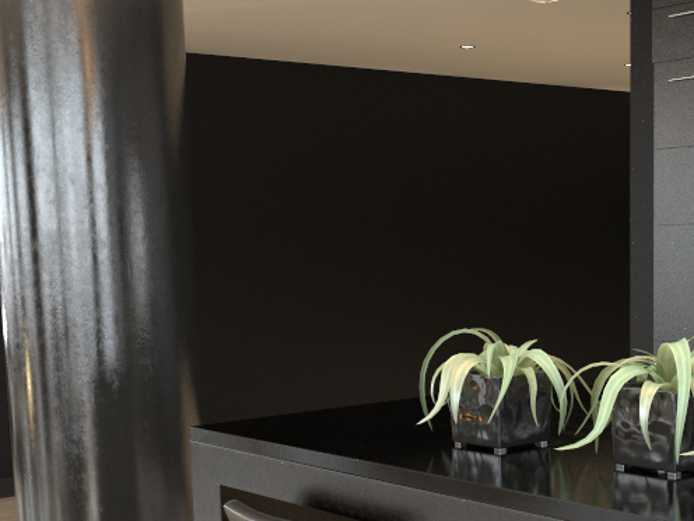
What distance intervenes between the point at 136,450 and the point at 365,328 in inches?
215

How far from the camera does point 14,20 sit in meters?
3.73

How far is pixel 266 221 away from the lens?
8698 millimetres

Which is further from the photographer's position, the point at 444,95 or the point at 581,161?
the point at 581,161

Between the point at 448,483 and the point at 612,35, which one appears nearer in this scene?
the point at 448,483

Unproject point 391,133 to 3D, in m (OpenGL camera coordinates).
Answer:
(0.33, 0.93, -9.35)

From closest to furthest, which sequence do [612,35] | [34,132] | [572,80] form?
[34,132] < [612,35] < [572,80]

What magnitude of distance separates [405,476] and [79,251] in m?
1.80

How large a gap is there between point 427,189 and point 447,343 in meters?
1.20

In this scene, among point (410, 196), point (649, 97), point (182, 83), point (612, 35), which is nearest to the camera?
point (182, 83)

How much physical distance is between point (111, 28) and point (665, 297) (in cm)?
293

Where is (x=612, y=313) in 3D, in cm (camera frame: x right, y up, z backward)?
(234, -46, -1083)

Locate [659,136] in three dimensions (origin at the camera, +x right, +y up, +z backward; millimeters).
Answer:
(1416, 558, -5626)

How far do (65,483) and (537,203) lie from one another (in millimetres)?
7071

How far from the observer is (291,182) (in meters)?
8.83

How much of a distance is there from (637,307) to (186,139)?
2540mm

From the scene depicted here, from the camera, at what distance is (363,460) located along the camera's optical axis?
7.64 ft

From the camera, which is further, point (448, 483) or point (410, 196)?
point (410, 196)

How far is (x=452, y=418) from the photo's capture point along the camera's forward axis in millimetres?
2469

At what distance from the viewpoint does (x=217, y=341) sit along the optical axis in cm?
845

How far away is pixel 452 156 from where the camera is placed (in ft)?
31.9

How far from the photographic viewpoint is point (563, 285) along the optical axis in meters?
10.5

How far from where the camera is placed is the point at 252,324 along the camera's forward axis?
8.62 meters
